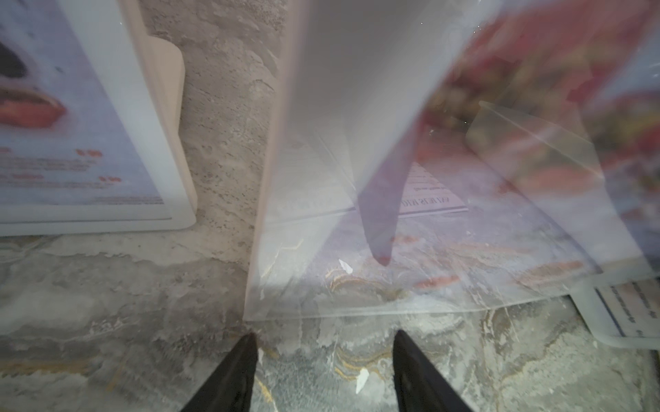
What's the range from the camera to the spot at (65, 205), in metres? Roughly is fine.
0.09 m.

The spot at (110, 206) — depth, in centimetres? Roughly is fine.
9 cm.

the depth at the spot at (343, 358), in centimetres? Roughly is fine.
14 cm.

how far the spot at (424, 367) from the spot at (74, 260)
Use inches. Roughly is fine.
6 in.

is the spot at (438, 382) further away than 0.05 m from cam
Yes.

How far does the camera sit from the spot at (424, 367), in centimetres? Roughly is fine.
7 cm.

